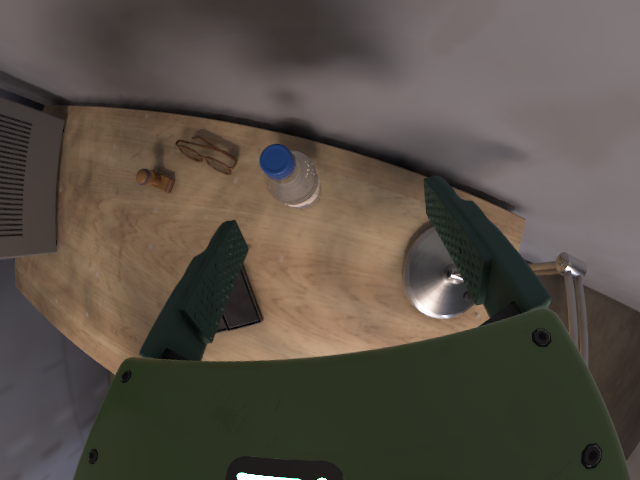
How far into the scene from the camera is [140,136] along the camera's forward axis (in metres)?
0.462

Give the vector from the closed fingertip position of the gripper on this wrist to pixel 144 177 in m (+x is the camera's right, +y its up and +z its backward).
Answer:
(-0.308, 0.095, -0.245)

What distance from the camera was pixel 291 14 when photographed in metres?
0.162

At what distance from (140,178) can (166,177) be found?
6.1cm

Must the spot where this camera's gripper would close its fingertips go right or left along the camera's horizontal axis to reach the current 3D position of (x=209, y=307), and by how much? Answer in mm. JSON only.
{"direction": "left", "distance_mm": 53}

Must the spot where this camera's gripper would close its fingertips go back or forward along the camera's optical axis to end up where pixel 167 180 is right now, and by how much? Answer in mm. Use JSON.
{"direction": "forward", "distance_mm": 299}

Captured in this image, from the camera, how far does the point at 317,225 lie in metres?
0.450

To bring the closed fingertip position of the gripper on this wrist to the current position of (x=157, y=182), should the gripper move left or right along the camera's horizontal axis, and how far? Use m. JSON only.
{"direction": "left", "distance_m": 0.310}

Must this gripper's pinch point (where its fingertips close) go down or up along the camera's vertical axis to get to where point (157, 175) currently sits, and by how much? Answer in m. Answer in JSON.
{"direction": "up", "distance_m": 0.111}

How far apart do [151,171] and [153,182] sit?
0.133 ft

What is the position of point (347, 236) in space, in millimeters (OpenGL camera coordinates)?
(46, 6, -448)

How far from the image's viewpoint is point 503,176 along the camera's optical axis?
0.341 meters

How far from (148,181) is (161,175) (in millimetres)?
50

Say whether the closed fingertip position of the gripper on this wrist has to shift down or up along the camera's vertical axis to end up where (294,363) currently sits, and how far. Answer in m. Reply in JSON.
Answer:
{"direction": "down", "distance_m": 0.037}

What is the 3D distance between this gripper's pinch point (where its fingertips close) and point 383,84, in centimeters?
18.1

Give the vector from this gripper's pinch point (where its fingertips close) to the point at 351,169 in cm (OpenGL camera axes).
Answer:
(4.8, 10.6, -29.8)

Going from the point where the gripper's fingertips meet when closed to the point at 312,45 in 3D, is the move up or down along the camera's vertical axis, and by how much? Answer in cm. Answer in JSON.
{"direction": "up", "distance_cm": 16.4}

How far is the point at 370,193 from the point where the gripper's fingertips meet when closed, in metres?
0.315

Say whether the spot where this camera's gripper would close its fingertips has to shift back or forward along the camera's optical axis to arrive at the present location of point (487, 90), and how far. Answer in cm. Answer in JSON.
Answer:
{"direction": "forward", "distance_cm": 3.2}

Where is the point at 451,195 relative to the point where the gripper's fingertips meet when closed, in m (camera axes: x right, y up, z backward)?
(0.053, 0.007, 0.037)
